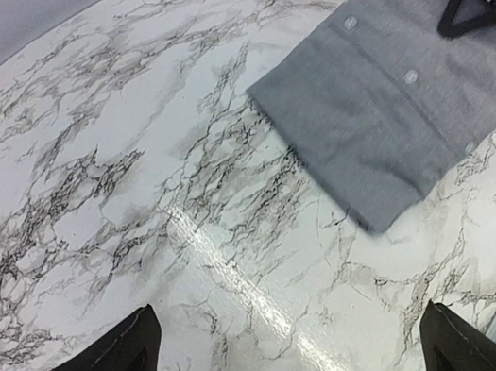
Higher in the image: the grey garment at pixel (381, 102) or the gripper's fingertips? The grey garment at pixel (381, 102)
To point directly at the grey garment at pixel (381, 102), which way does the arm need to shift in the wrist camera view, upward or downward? Up
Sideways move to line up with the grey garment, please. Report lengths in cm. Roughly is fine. 9 cm to the right
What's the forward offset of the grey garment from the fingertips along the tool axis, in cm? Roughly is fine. 23 cm
